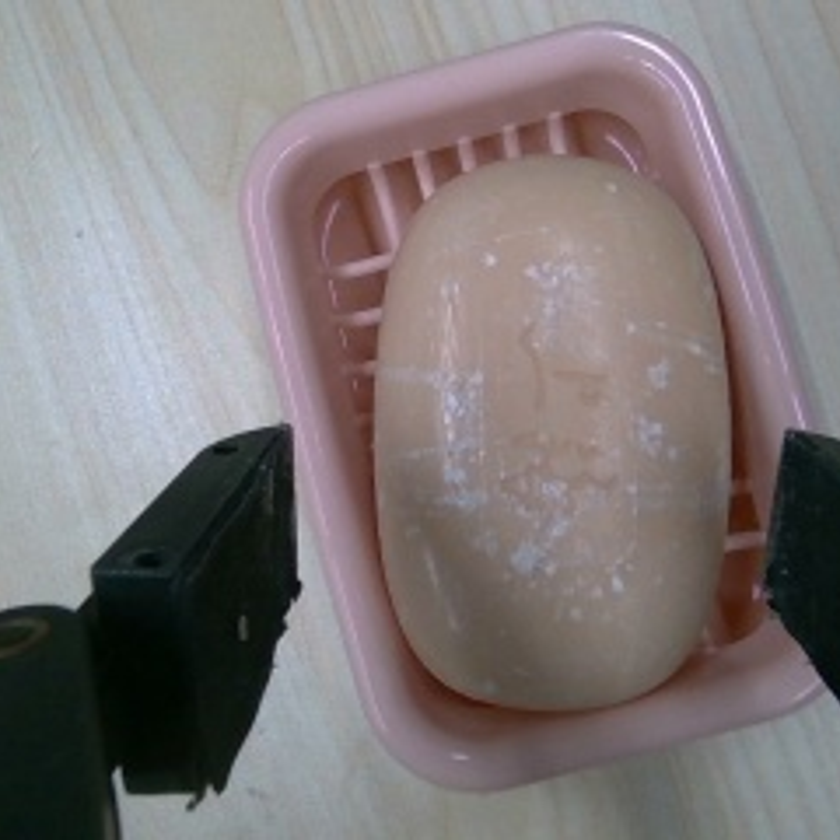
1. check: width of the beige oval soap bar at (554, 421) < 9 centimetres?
yep
